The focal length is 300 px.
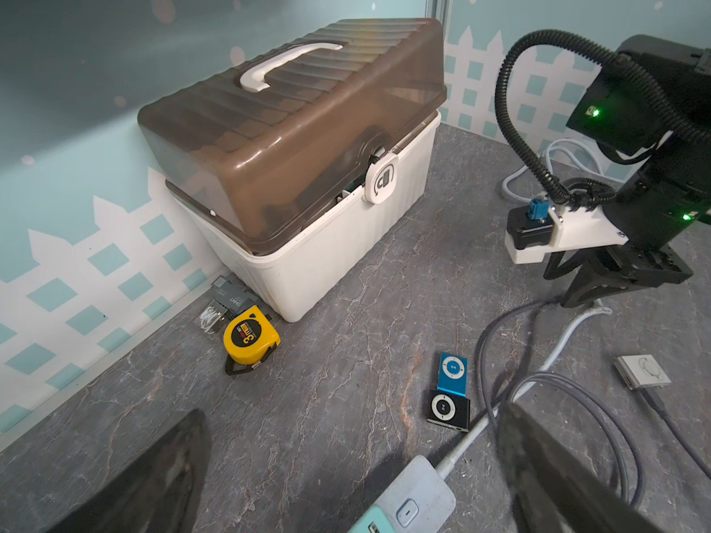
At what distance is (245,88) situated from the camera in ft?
0.962

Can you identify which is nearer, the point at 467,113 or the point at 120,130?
the point at 120,130

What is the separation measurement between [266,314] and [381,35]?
34.0 cm

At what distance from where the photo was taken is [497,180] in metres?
0.530

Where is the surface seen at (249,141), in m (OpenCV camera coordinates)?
(-0.083, -0.091, 0.227)

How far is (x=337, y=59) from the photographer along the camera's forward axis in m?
0.308

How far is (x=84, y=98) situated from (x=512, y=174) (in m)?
0.585

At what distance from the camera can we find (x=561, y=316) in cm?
36.9

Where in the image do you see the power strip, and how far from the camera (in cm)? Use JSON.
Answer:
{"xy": [413, 502], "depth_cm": 25.2}

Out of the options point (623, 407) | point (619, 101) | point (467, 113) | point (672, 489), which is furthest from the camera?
point (467, 113)

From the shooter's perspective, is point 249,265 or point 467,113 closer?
point 249,265

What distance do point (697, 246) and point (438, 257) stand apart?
1.163ft

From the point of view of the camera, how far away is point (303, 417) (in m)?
0.317

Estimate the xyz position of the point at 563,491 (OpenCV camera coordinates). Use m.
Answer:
(0.046, 0.047, 0.069)

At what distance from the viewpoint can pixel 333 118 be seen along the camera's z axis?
10.43 inches

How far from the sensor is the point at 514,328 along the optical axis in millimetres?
364

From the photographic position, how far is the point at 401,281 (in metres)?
0.413

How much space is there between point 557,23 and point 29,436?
2.893ft
